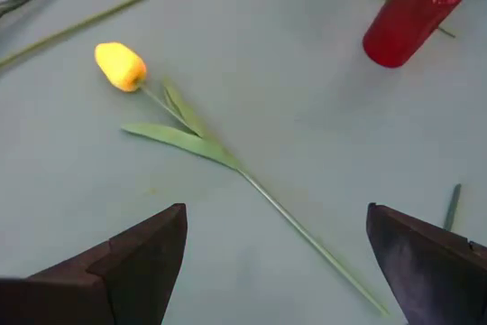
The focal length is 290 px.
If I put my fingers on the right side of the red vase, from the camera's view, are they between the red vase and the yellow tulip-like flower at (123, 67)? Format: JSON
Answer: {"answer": "no"}
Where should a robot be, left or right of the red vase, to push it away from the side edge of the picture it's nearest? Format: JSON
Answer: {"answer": "right"}
